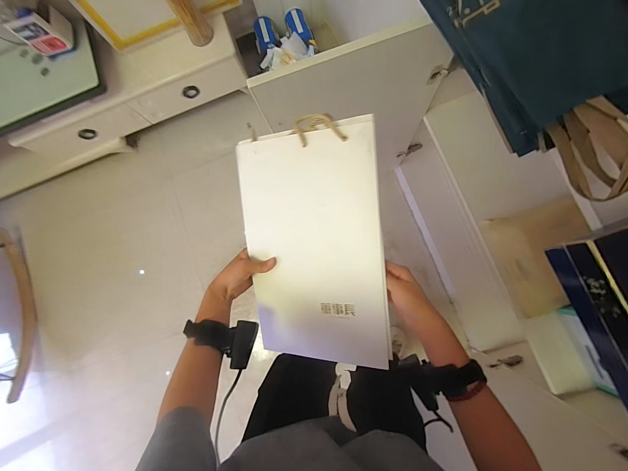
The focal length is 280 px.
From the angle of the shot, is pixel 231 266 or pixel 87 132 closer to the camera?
pixel 231 266

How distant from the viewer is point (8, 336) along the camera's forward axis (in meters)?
1.68

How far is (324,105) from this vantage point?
1075 mm

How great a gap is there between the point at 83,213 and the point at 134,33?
1.03 m

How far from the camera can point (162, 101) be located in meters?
1.30

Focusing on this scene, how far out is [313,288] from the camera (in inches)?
17.46

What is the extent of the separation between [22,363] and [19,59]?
1.53 metres

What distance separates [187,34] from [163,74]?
242 mm

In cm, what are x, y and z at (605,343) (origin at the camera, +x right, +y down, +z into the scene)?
(38.5, 14.3, 36.7)

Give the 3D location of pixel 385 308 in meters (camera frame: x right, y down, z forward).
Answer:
(0.103, 0.105, 0.401)

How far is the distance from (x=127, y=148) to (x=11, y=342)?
1433mm

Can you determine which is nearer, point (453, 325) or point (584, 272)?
point (584, 272)

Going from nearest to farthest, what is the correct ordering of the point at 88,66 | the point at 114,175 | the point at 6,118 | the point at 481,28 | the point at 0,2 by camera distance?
1. the point at 481,28
2. the point at 0,2
3. the point at 88,66
4. the point at 6,118
5. the point at 114,175

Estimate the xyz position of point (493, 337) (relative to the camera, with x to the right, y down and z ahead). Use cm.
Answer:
(70.7, 40.2, 109.7)

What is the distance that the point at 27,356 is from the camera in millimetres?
1537

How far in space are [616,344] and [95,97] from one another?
5.728 ft

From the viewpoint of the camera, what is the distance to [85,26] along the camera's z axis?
3.634ft

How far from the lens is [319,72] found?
1.00 m

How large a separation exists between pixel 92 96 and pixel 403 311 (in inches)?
59.91

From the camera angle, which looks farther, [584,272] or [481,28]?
[481,28]

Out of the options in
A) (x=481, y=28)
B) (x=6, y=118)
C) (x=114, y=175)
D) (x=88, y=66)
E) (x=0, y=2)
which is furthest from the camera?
(x=114, y=175)

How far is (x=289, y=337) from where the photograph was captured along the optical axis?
0.47m

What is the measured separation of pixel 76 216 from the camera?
5.309 ft
